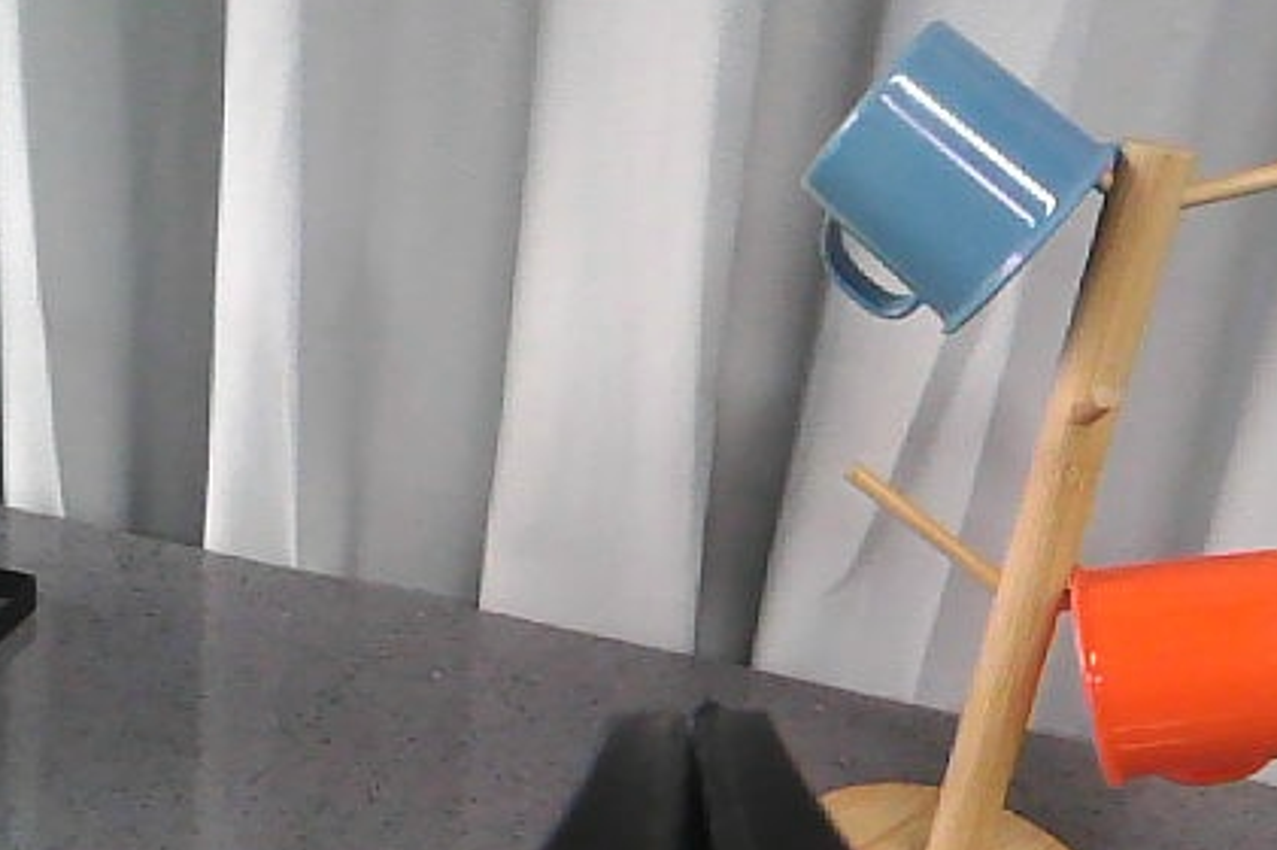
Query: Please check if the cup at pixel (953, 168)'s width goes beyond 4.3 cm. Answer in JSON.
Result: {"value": true}
